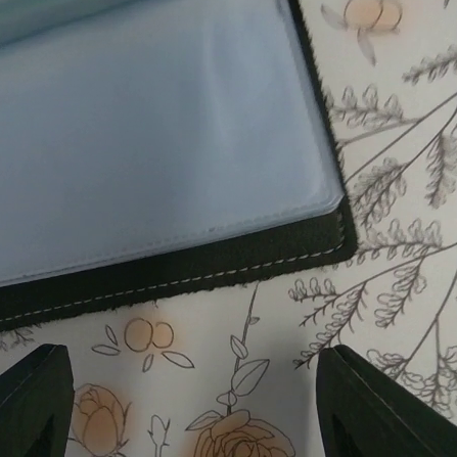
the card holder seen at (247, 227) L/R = right
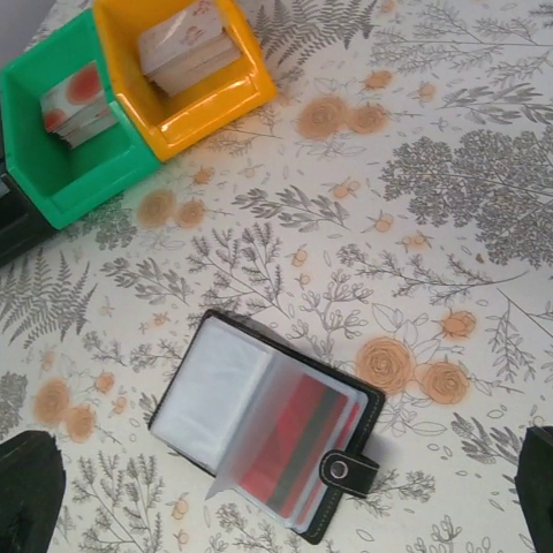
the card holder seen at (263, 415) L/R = left
